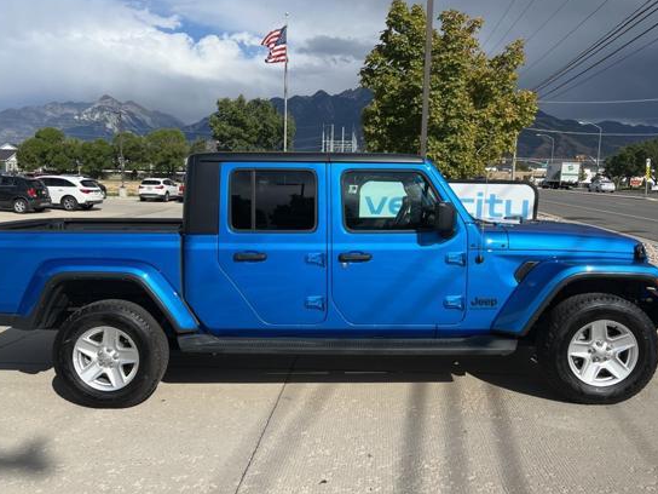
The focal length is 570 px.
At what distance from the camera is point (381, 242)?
415 centimetres

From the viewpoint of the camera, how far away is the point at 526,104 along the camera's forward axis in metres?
20.4

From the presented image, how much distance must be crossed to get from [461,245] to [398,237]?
461 mm

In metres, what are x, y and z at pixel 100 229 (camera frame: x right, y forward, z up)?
(-2.16, 5.32, 0.17)

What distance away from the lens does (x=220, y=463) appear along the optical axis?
337cm

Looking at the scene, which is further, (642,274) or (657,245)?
(657,245)

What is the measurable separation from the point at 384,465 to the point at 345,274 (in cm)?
137

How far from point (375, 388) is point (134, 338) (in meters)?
1.93

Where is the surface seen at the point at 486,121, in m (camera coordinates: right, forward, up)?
(5.11, 18.54, 4.05)

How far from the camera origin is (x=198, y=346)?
4093mm

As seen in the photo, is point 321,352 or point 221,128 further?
point 221,128

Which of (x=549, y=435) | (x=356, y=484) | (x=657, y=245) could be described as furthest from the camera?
(x=657, y=245)

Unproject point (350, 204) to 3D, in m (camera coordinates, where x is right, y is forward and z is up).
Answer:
(0.16, 4.23, 0.32)

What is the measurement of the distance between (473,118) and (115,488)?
16856mm

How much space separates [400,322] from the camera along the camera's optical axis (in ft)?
13.9

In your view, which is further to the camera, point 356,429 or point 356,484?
point 356,429

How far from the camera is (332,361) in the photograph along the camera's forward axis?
17.3 feet

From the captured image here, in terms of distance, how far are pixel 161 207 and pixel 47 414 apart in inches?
1018

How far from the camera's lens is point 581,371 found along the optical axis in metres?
4.26

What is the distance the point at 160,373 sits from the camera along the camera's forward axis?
4123 millimetres

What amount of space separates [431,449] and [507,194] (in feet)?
18.1

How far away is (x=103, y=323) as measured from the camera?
4.09m

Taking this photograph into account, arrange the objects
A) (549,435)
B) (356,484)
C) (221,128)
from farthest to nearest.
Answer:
1. (221,128)
2. (549,435)
3. (356,484)
